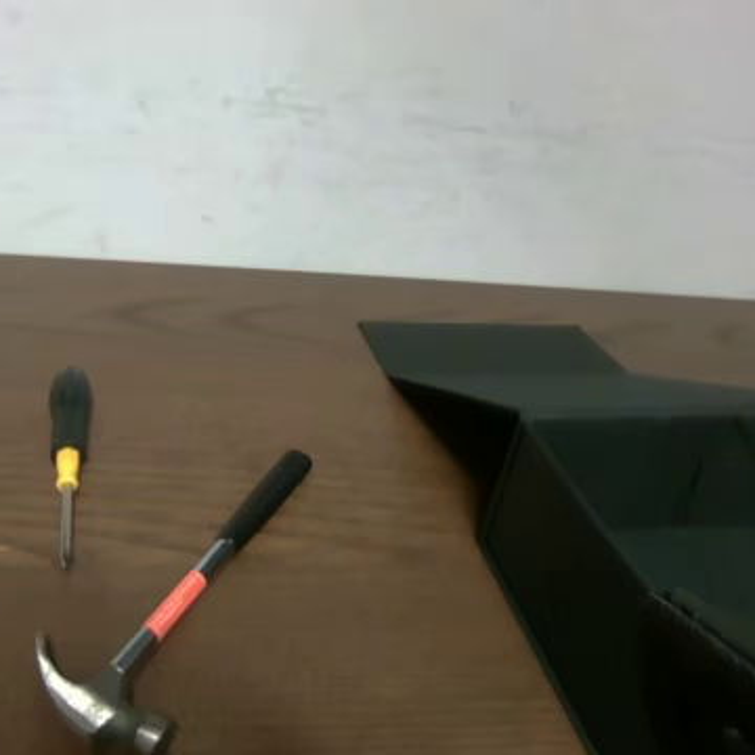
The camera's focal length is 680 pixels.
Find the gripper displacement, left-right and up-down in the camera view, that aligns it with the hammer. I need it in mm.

left by 69 mm, then down by 140 mm

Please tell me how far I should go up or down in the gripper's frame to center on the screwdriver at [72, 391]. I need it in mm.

down by 111 mm

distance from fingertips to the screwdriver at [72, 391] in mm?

about 337 mm

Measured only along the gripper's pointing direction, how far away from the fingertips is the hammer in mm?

about 90 mm

